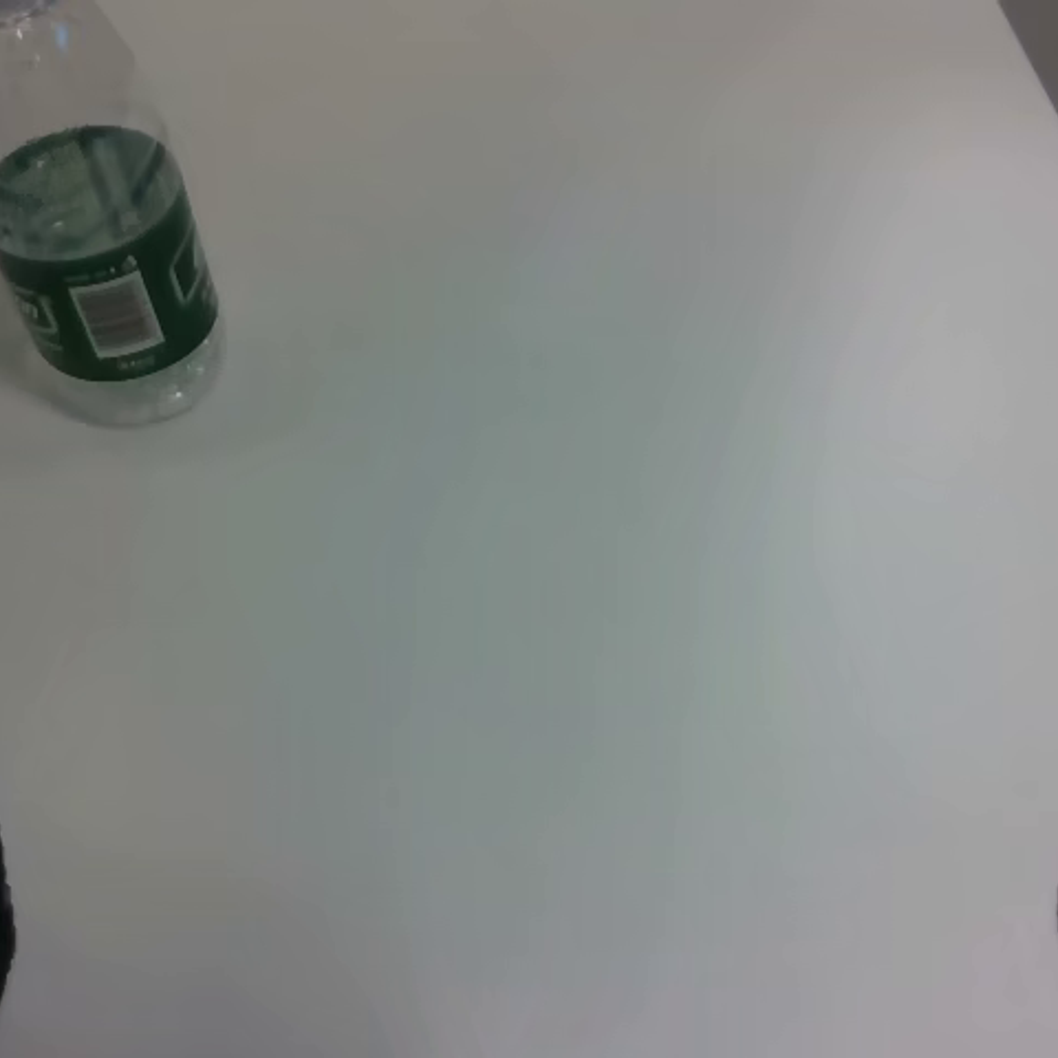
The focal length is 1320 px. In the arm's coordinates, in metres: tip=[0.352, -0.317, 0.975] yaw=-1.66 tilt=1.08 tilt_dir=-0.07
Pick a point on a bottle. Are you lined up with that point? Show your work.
Bottle: pixel (95, 254)
Going straight down, the gripper lands: below the image
Offset right in the image ≈ -0.122 m
Offset up in the image ≈ 0.248 m
Image right, in the arm's axes = (cos(yaw), sin(yaw)) = (cos(-1.66), sin(-1.66)) = (-0.089, -0.996)
Image up, in the arm's axes = (-sin(yaw), cos(yaw)) = (0.996, -0.089)
Move = offset right · image right + offset up · image up = -0.122 · (-0.089, -0.996) + 0.248 · (0.996, -0.089) = (0.258, 0.099) m
New position = tip + move = (0.352, -0.317) + (0.258, 0.099) = (0.610, -0.218) m
Length of the move = √(0.258² + 0.099²) = 0.276 m
Lined up (within 0.02 m)? 0.276 ≥ 0.02, so no
